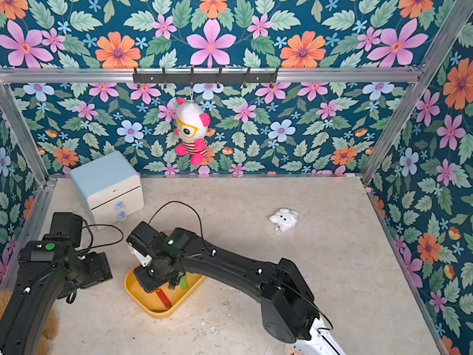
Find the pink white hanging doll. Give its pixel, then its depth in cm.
(192, 122), 98.1 cm
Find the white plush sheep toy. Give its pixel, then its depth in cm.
(285, 220), 106.3 cm
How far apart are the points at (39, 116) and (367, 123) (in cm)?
105.4
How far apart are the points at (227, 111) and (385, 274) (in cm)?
67.7
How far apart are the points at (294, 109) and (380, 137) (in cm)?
32.4
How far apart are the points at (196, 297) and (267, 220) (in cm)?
34.7
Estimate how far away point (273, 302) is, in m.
0.56
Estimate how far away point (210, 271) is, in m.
0.64
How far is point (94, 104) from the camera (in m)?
1.04
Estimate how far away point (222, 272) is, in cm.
62.3
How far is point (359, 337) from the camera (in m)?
0.87
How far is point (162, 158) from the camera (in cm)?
121.2
